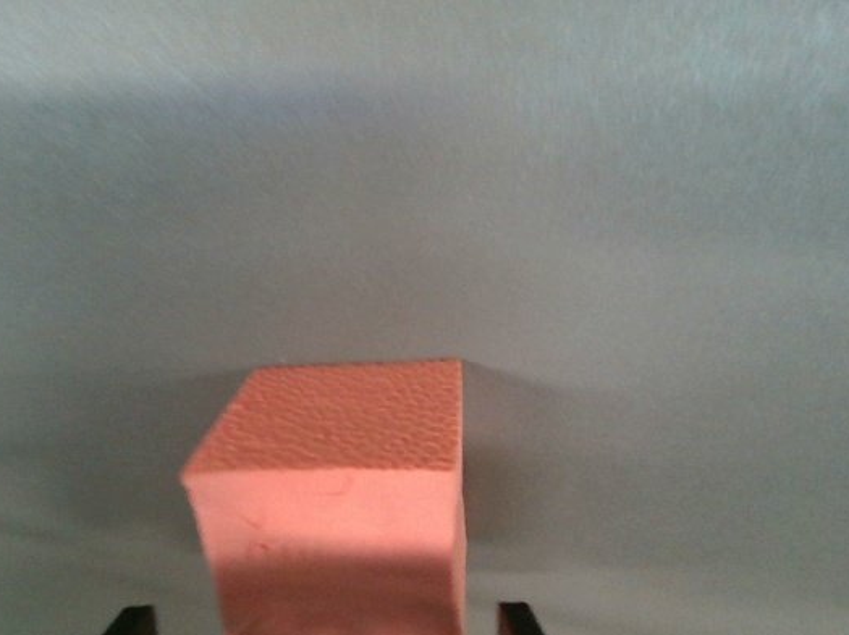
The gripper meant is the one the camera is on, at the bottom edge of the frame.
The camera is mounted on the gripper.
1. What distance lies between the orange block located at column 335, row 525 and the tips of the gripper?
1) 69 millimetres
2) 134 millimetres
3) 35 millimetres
3) 35 millimetres
